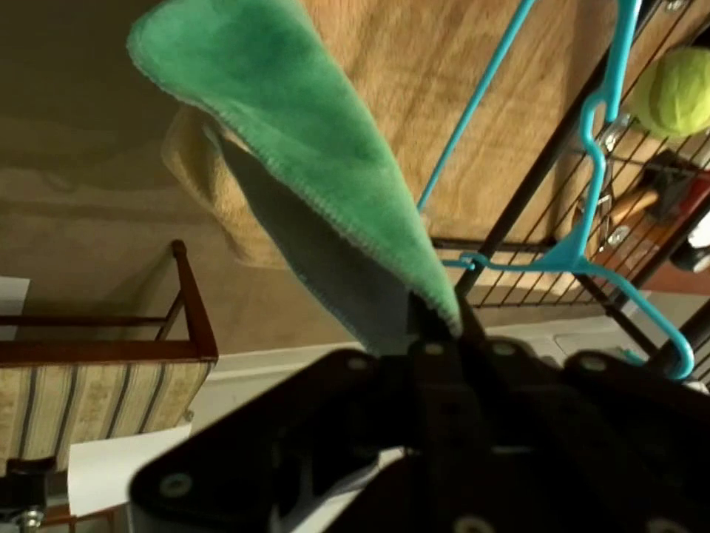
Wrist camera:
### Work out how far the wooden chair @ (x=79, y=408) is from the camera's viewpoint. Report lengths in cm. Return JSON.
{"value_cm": 120.7}

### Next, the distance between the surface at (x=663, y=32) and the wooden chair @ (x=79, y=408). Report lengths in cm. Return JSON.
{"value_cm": 127.0}

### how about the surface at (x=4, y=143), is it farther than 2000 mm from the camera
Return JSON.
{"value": false}

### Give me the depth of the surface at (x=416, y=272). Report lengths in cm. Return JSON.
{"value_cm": 14.9}

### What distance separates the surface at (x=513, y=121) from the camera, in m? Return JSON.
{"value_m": 0.605}

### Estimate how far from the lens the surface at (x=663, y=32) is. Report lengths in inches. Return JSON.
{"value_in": 23.5}

